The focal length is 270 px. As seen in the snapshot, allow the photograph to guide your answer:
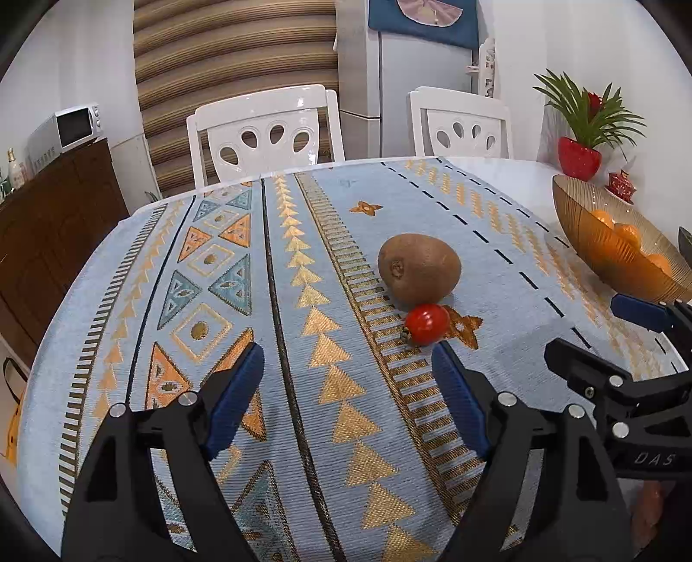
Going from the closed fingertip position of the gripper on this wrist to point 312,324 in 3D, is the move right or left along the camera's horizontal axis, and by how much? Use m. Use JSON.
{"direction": "left", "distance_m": 0.024}

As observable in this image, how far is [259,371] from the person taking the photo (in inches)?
4.16

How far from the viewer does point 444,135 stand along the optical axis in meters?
0.622

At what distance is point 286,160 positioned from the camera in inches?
22.89

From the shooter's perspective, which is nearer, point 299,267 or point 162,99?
point 299,267

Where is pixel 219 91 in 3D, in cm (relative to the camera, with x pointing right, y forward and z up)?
(-76.3, 119.0, 112.8)

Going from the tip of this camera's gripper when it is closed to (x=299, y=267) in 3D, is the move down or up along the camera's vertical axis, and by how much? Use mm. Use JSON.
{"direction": "up", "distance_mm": 44}

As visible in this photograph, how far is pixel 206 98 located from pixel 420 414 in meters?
1.807

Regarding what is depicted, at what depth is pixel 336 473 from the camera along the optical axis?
0.112m

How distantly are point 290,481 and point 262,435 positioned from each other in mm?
32

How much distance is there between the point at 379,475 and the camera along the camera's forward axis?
0.110 metres

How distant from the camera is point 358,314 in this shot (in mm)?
199

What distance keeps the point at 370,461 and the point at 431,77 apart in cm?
129.2

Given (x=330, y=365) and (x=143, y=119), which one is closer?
(x=330, y=365)

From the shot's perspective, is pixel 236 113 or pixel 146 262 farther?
pixel 236 113

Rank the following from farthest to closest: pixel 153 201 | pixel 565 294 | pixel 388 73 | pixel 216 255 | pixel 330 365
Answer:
pixel 153 201 > pixel 388 73 > pixel 216 255 > pixel 565 294 > pixel 330 365

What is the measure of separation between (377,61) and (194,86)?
112.0 cm

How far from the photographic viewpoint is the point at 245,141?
1.924 feet

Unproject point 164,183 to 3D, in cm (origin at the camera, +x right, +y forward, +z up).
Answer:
(-122.8, 143.2, 63.9)

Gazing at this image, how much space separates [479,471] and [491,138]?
0.838 meters

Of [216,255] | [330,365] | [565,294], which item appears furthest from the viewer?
[216,255]

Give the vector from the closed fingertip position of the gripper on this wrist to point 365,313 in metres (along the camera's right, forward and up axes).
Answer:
(0.015, 0.069, 0.008)

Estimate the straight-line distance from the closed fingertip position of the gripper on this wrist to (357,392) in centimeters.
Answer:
4.0

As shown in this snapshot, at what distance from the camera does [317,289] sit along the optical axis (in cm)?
22.1

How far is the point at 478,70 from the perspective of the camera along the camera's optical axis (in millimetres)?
659

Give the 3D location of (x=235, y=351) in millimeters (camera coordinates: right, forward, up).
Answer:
(-78, 174, -53)

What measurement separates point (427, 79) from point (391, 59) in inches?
7.37
